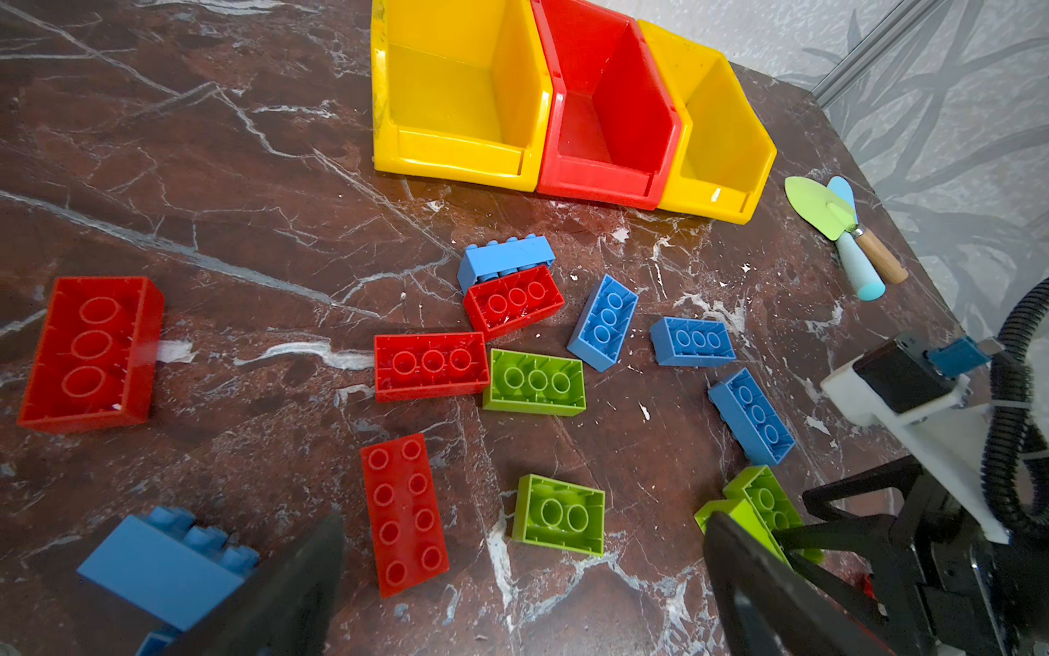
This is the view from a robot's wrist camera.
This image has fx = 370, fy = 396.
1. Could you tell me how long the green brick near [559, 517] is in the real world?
53mm
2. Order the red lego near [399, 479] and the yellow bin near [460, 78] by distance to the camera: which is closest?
The red lego
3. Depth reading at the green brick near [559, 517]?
205mm
